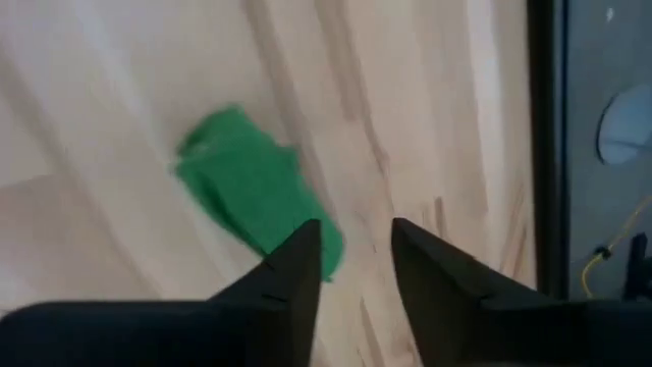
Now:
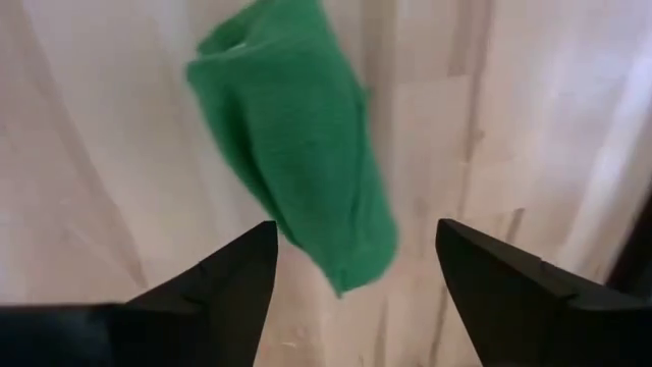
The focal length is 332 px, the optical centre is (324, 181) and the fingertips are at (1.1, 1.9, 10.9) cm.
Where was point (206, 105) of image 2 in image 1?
[190, 186]
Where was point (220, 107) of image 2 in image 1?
[198, 184]
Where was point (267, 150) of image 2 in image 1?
[234, 204]
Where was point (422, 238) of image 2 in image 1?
[370, 237]
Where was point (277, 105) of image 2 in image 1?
[233, 176]
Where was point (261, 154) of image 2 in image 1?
[231, 207]
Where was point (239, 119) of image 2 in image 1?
[213, 189]
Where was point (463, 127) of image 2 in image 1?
[370, 152]
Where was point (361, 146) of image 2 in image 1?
[296, 190]
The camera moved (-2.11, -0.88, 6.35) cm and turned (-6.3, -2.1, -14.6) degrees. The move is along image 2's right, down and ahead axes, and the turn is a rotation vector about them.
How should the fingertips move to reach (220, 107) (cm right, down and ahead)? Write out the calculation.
In image 1: (198, 184)
Lens distortion: small, but there's too little parallax to triangulate reliably
Estimated depth ≈ 10.0 cm
Right of the camera = (x − centre x) × depth ÷ focal length = (220 − 324) × 10.0 ÷ 332 = -3.1 cm
Down from the camera = (y − centre y) × depth ÷ focal length = (107 − 181) × 10.0 ÷ 332 = -2.2 cm
Offset = (right, down, depth) − fingertips = (-3.1, -2.2, 10.0) − (1.1, 1.9, 10.9) = (-4.2, -4.1, -0.9) cm
Between the fingers? no
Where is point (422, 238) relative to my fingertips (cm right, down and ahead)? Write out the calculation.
In image 1: (370, 237)
Lens distortion: small
Corrected for the turn = (370, 237) rotated by (6.3, 2.1, 14.6) degrees = (371, 212)
Disparity in x = 371 − 422 = -51 px
Pixels from centre = 371 − 324 = 47 px
Depth = (focal length × move right − pixels from centre × move ahead) ÷ disparity = (332 × (-2.11) − 47 × 6.35) ÷ (-51) = (-700.52 − 298.45) ÷ (-51) = -998.97 ÷ (-51) = 19.6 cm
Right of the camera = (x − centre x) × depth ÷ focal length = (422 − 324) × 19.6 ÷ 332 = 5.8 cm
Down from the camera = (y − centre y) × depth ÷ focal length = (238 − 181) × 19.6 ÷ 332 = 3.4 cm
Offset = (right, down, depth) − fingertips = (5.8, 3.4, 19.6) − (1.1, 1.9, 10.9) = (4.7, 1.5, 8.7) cm
Between the fingers? no
